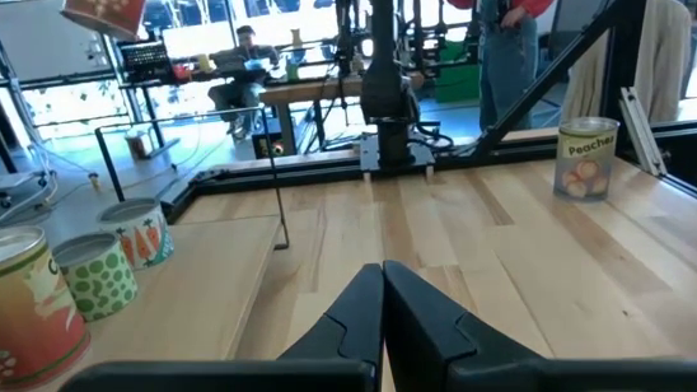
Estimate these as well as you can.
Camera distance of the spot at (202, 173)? The spot at (202, 173) sits about 78.7cm away.
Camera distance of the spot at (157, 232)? The spot at (157, 232) sits about 43.0cm away.
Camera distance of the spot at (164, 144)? The spot at (164, 144) sits about 360.3cm away.
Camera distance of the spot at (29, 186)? The spot at (29, 186) sits about 326.3cm away.
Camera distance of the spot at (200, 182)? The spot at (200, 182) sits about 74.1cm away.
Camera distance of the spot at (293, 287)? The spot at (293, 287) sits about 44.4cm away.
